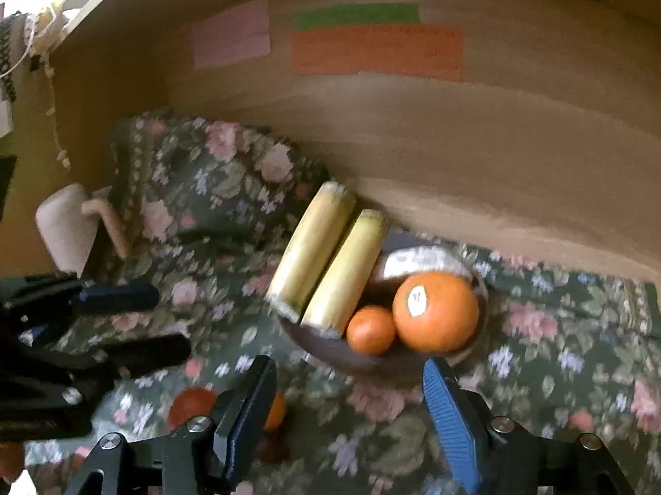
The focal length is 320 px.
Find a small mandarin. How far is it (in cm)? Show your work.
Position in the image: (371, 330)
Edge pixels: (368, 355), (375, 305)
Apparent span = √((375 - 368)² + (355 - 305)²) = 50 px
True span ≈ 3.6 cm
Depth = focal length · true span / apparent span = 320 · 3.6 / 50 = 23.0 cm
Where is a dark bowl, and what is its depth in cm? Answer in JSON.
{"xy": [474, 341], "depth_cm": 22.6}
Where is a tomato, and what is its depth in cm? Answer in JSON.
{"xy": [192, 405], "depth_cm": 16.1}
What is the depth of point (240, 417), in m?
0.080
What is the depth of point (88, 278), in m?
0.293
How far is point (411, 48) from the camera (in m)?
0.251
